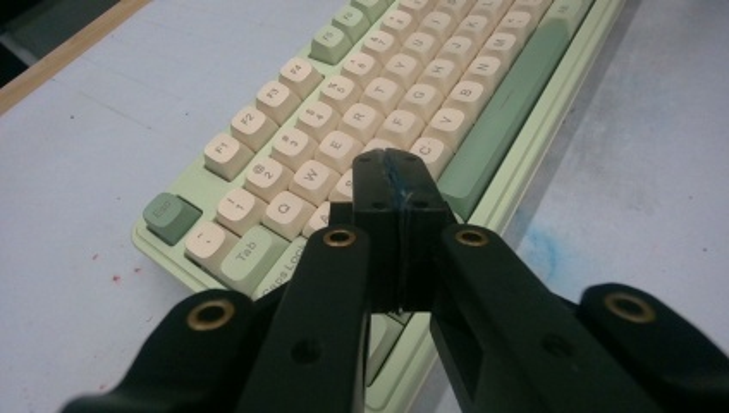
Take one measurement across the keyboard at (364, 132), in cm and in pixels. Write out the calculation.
True size ≈ 20.9 cm
Endpoints: (169, 186), (585, 72)
Size in pixels = sqrt((585 - 169)^2 + (186 - 72)^2) = 431 px
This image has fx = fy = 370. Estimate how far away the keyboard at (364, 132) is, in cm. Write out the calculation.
Depth = focal length * true size / size in pixels = 370 * 20.9 / 431 = 17.9 cm
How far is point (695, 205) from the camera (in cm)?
15.2
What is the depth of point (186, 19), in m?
0.329
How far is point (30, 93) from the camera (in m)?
0.319
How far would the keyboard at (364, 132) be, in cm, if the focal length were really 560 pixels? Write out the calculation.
Depth = focal length * true size / size in pixels = 560 * 20.9 / 431 = 27.2 cm
